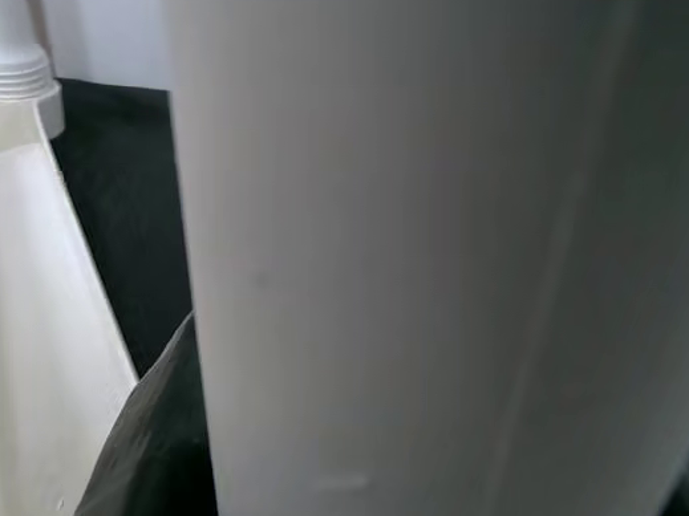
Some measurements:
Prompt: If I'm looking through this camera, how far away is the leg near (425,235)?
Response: 5.5 cm

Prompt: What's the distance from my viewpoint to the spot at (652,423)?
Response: 6.7 cm

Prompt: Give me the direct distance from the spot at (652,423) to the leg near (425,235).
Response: 3.8 cm

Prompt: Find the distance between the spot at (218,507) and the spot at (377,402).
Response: 2.4 cm

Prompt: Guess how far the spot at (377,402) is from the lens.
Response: 6.4 cm

